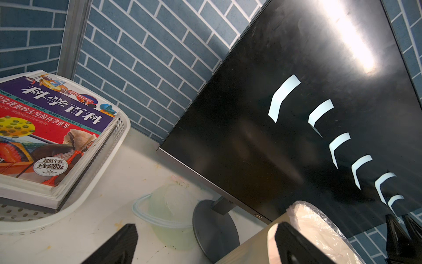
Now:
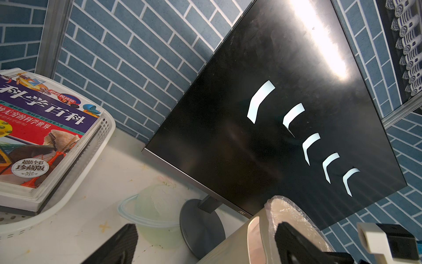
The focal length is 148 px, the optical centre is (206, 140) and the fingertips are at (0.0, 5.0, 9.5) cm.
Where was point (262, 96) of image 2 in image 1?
[285, 92]
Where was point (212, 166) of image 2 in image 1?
[228, 167]
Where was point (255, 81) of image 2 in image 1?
[277, 76]
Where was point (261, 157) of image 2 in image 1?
[282, 158]
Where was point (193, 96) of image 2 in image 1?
[209, 94]
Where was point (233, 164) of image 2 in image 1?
[250, 165]
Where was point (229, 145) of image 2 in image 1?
[246, 145]
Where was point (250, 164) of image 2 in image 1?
[268, 166]
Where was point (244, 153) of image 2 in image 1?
[261, 153]
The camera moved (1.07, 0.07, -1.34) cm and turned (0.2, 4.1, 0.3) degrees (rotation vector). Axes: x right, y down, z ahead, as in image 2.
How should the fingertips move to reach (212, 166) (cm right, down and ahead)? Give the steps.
Match in image 1: (228, 167)
Lens distortion: small
Corrected for the turn = (228, 167) rotated by (-0.2, -4.1, -0.3) degrees = (217, 167)
Parallax in x = 217 - 212 = 5 px, too small to triangulate
Depth ≈ 32.4 cm
Right of the camera ≈ 1.3 cm
Down from the camera ≈ 5.3 cm
From the fingertips = (right, down, depth) - fingertips = (1.3, 5.3, 32.4) - (0.0, 5.0, 9.5) = (1.3, 0.3, 22.9) cm
Would the fingertips close on that exact spot? no
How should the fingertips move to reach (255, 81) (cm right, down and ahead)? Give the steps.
Match in image 1: (277, 76)
Lens distortion: small
Corrected for the turn = (277, 76) rotated by (-0.2, -4.1, -0.3) degrees = (264, 78)
Parallax in x = 264 - 255 = 9 px, too small to triangulate
Depth ≈ 24.5 cm
Right of the camera ≈ 8.1 cm
Down from the camera ≈ -9.1 cm
From the fingertips = (right, down, depth) - fingertips = (8.1, -9.1, 24.5) - (0.0, 5.0, 9.5) = (8.1, -14.1, 15.0) cm
Would the fingertips close on that exact spot? no
